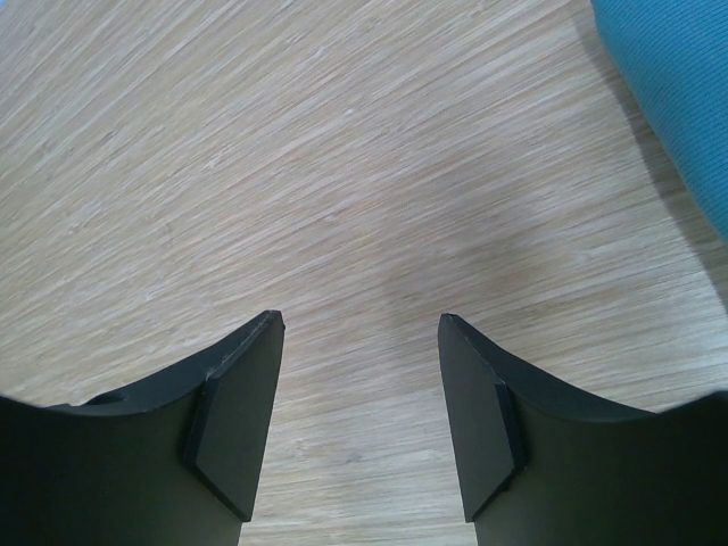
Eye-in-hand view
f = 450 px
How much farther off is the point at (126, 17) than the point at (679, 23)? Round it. ~0.19 metres
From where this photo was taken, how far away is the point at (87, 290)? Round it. ~0.34 metres
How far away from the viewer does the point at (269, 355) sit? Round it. ~0.13 metres
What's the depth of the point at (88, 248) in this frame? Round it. ~0.34 metres
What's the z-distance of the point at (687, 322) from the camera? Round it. ~0.17 metres
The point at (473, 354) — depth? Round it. ~0.11 metres
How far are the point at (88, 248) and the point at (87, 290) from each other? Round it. ~0.03 metres
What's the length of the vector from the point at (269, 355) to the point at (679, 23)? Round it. ~0.17 metres
